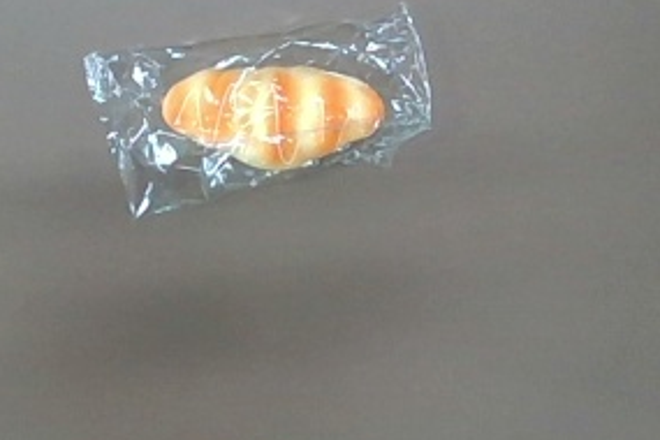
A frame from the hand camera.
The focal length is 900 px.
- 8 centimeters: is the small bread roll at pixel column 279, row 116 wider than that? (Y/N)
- N
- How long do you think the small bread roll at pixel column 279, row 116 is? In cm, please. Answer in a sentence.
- End to end, the small bread roll at pixel column 279, row 116 spans about 13.3 centimeters.
